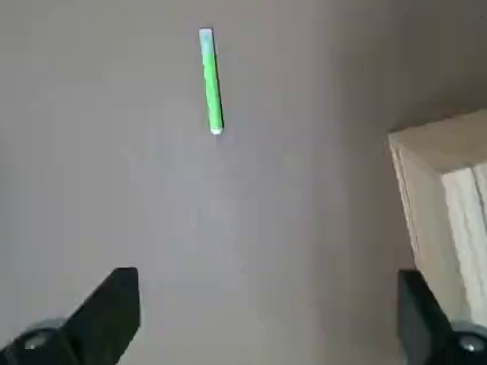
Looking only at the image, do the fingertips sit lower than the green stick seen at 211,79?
Yes.
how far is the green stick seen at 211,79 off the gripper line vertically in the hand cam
2.6 inches up.
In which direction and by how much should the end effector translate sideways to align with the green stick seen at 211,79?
4.1 inches to the left.
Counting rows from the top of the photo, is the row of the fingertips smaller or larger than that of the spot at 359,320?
Smaller.
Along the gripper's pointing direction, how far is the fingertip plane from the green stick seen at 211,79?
~16.4 inches.
